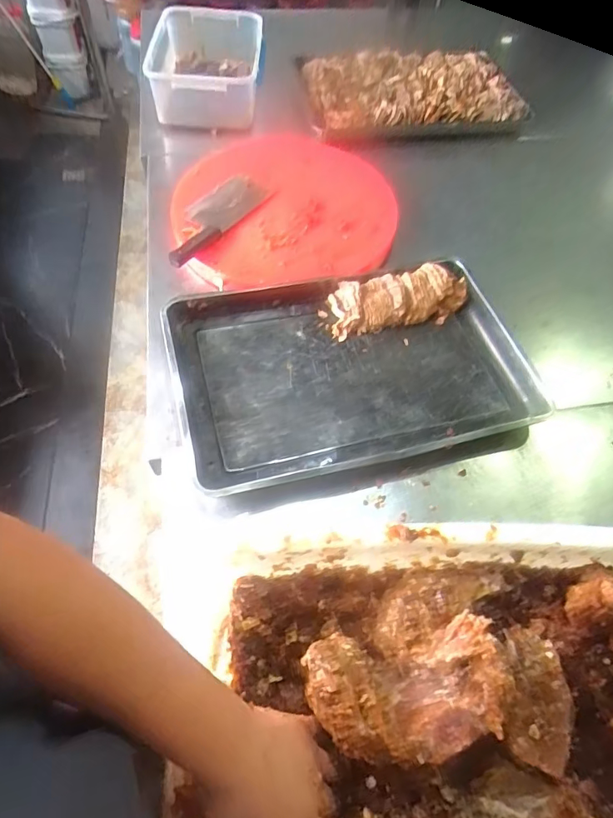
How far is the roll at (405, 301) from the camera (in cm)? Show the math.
Edge pixels: (328, 312), (467, 287)
True size ~ 25.9 cm
Size in the image = sqrt((467 - 328)**2 + (312 - 287)**2) = 141 px
Focal length ~ 480 px
Distance = focal length * true size / size in the image = 480 * 25.9 / 141 = 88.2 cm
